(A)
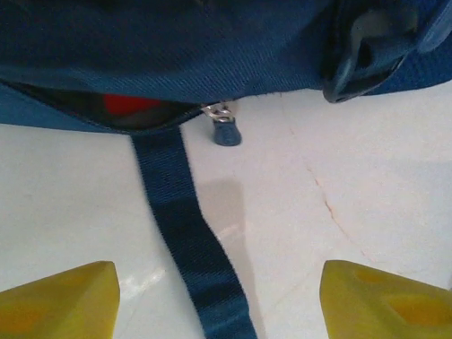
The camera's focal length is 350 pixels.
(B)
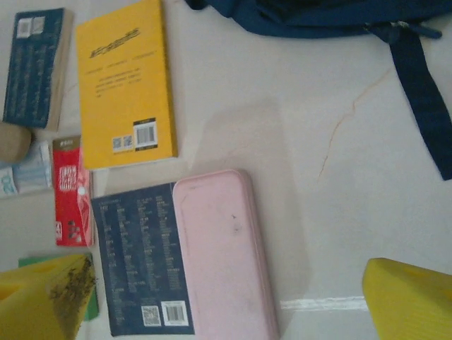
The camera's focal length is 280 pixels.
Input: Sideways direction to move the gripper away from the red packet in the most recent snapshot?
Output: right
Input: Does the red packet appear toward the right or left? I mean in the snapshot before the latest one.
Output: left
